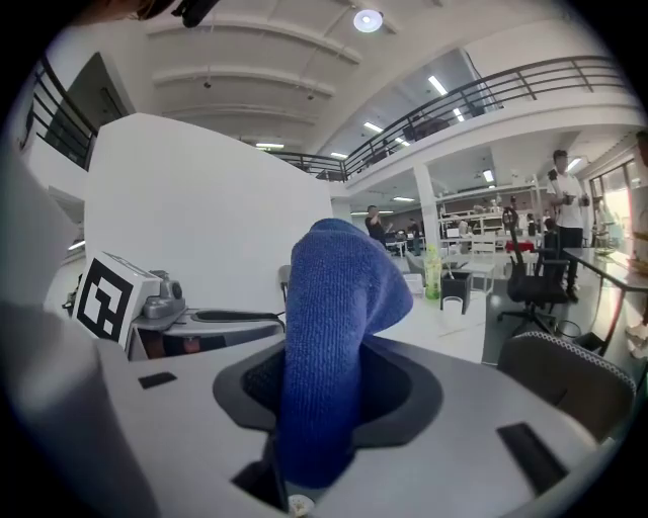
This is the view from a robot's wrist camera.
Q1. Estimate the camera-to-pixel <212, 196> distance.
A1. 5.3 feet

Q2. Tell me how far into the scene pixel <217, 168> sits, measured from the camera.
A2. 5.3 feet

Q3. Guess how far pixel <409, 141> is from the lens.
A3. 10.1 feet

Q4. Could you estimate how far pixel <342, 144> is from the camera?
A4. 20.0 feet

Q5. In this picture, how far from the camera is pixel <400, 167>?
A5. 9.6 feet

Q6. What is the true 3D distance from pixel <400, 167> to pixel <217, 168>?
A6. 11.4 feet

